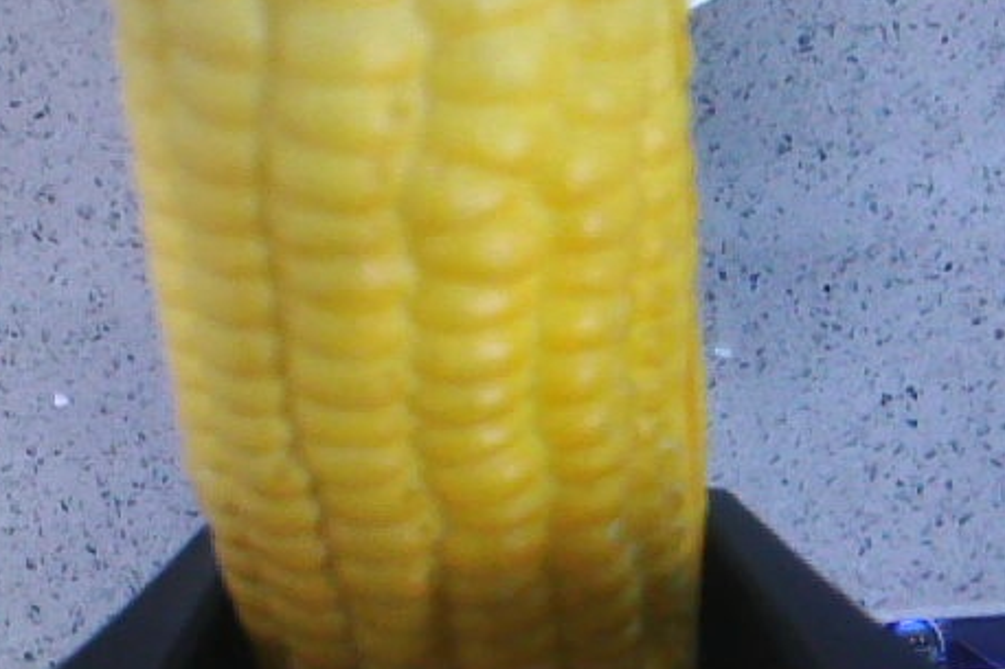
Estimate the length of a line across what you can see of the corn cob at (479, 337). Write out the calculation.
True span ≈ 4.4 cm
Edge pixels: (170, 354), (698, 326)
Apparent span = √((698 - 170)² + (354 - 326)²) = 529 px
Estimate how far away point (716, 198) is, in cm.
24.7
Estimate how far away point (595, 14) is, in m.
0.07
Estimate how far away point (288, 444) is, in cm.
8.4
